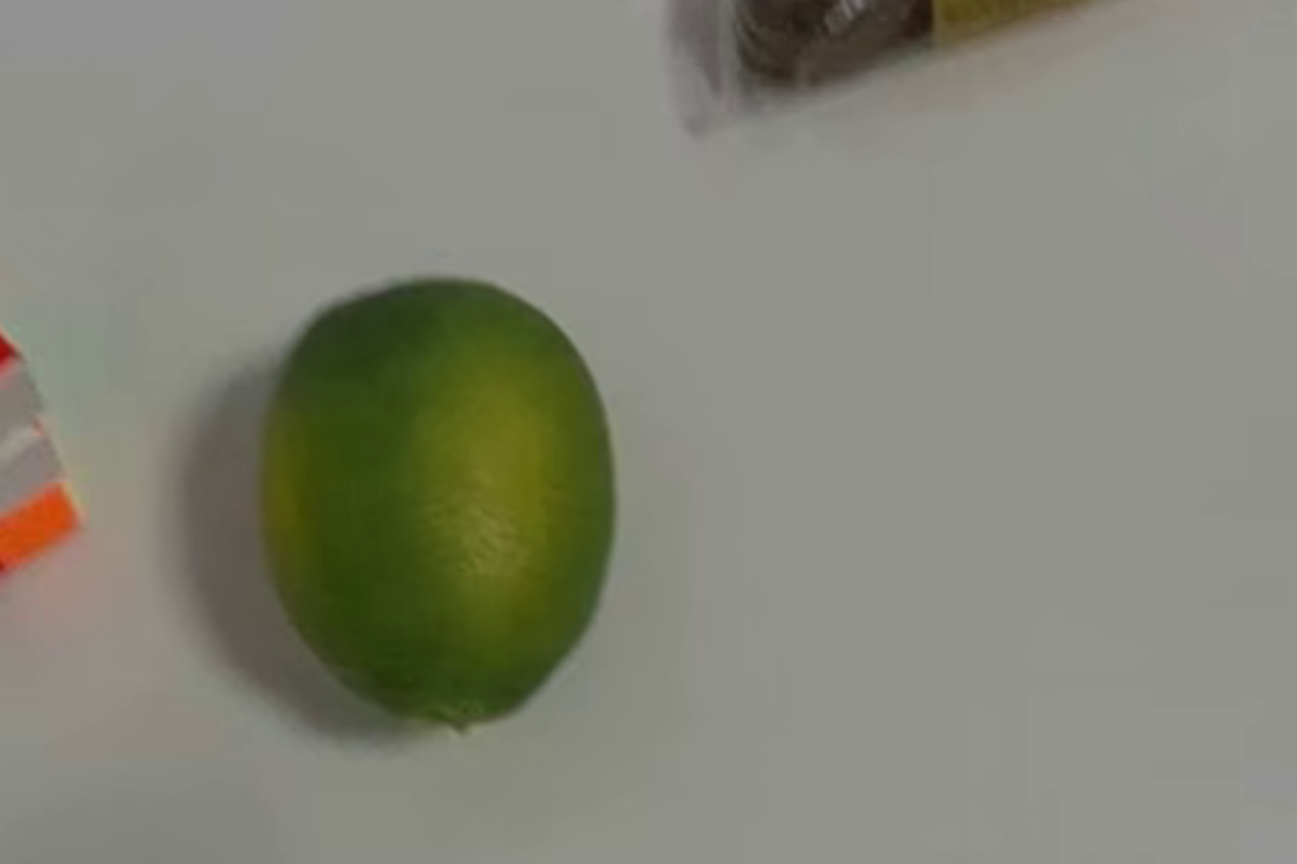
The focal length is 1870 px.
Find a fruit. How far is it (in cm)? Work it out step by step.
Pixel: (434, 434)
Opposite edges: (439, 281), (439, 723)
Size in pixels = 723 - 281 = 442 px
Real size ≈ 7.8 cm
Distance from the camera = focal length * real size / size in pixels = 1870 * 7.8 / 442 = 33.0 cm
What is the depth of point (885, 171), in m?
0.417
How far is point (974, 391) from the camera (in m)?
0.392
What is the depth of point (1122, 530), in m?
0.378
